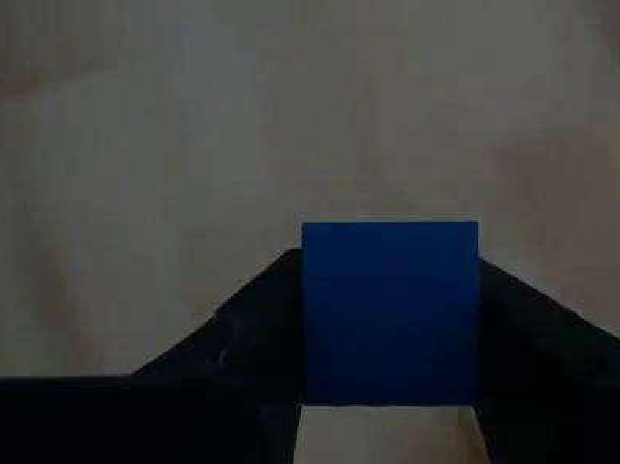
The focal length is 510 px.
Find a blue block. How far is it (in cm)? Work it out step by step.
Location: (391, 310)
Edge pixels: (391, 222), (391, 405)
Size in the image = 405 - 222 = 183 px
Real size ~ 3.1 cm
Depth = focal length * real size / size in the image = 510 * 3.1 / 183 = 8.6 cm
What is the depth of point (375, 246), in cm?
8.8
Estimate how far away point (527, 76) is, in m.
0.22
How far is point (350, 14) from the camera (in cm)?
21.8
